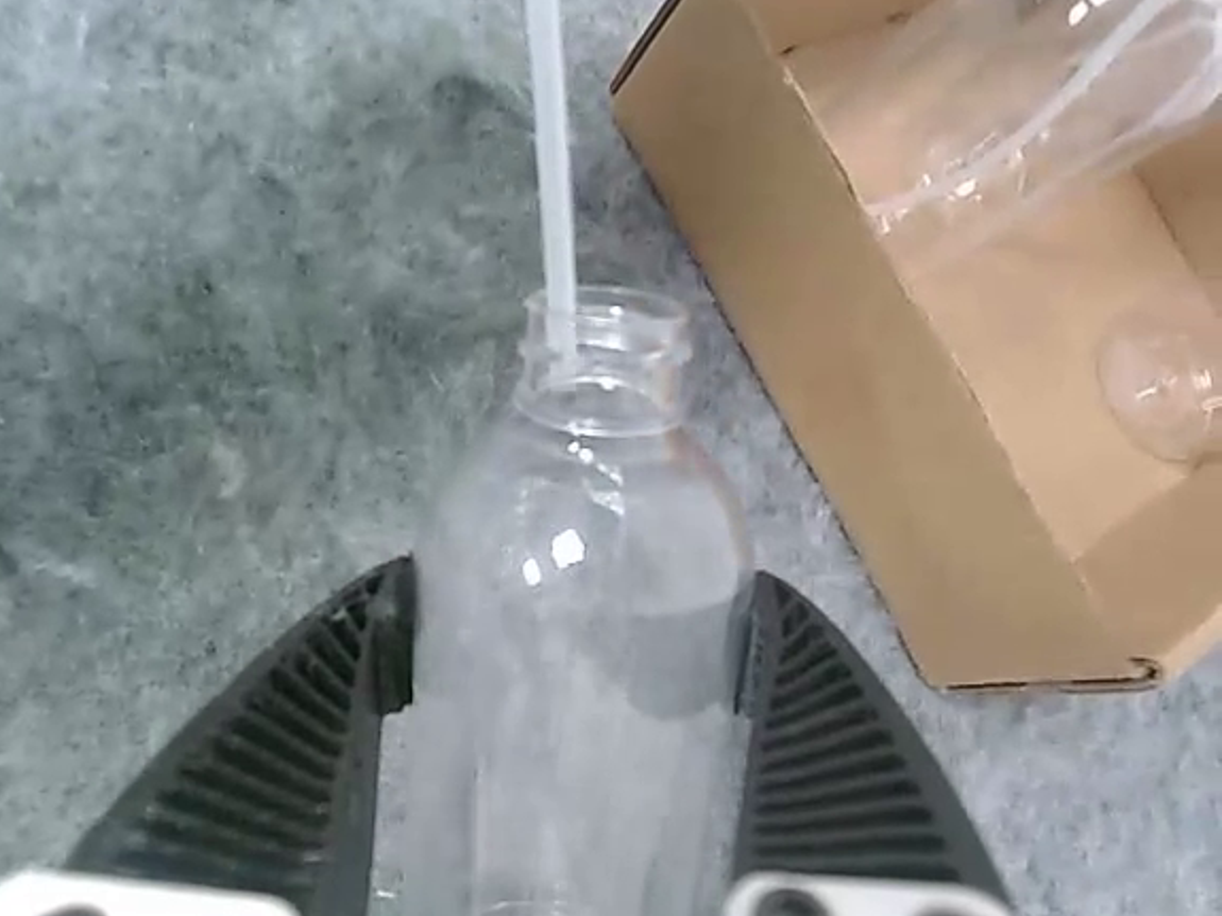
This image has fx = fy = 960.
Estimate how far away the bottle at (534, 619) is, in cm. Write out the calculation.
Real size ≈ 4.4 cm
Edge pixels: (420, 614), (745, 630)
Size in pixels = √((745 − 420)² + (630 − 614)²) = 325 px
Depth = focal length × real size / size in pixels = 960 × 4.4 / 325 = 13.0 cm
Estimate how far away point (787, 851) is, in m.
0.09
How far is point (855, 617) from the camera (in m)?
0.21
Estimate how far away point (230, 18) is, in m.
0.20
